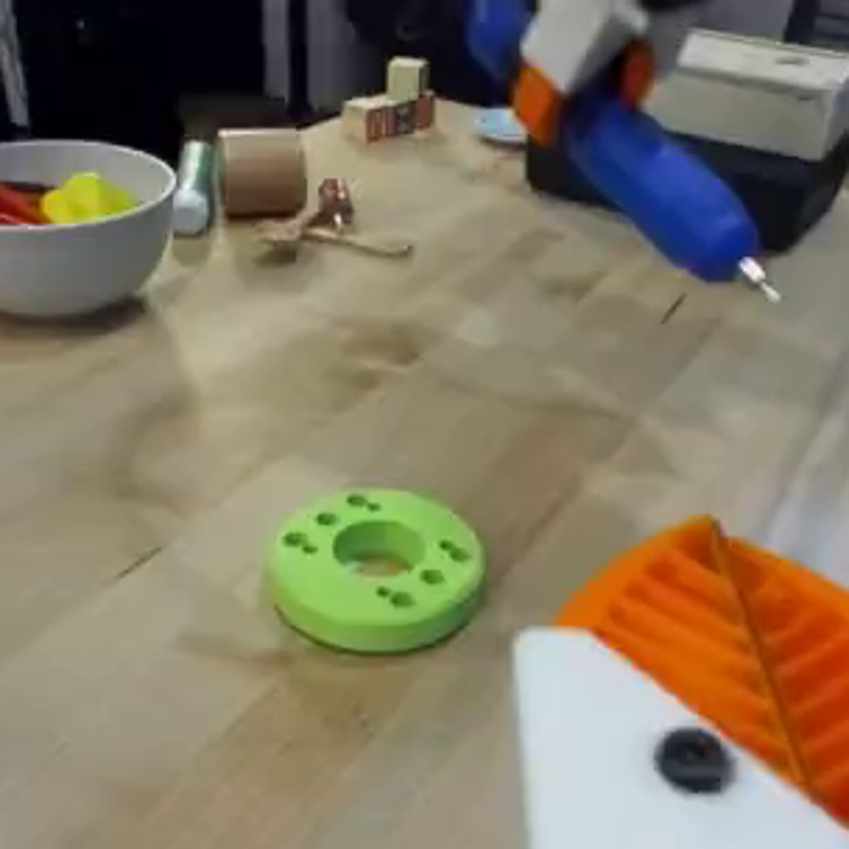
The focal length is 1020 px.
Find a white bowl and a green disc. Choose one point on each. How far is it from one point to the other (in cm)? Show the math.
White bowl: pixel (57, 269), depth ≈ 55.9 cm
Green disc: pixel (378, 568), depth ≈ 43.7 cm
Gap across the image ≈ 24.5 cm
Depth gap = 55.9 - 43.7 = 12.2 cm
Straight-line distance = sqrt(gap across the image^2 + depth gap^2) = sqrt(24.5^2 + 12.2^2) = 27.4 cm
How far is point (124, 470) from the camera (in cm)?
49.1
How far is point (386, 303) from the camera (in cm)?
66.2
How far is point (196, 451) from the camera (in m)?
0.51
